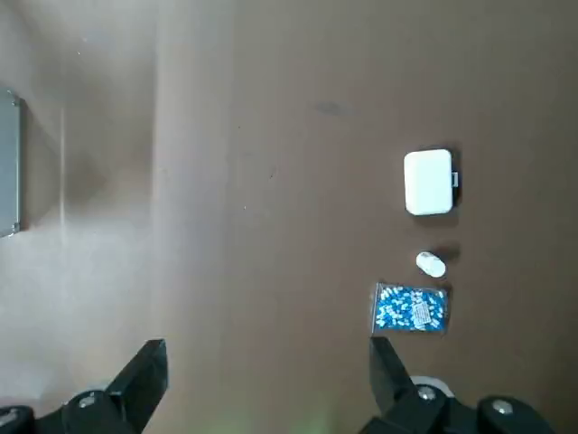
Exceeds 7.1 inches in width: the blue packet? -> no
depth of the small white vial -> approximately 23.8 inches
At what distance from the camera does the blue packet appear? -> approximately 25.5 inches
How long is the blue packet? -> approximately 5.3 inches
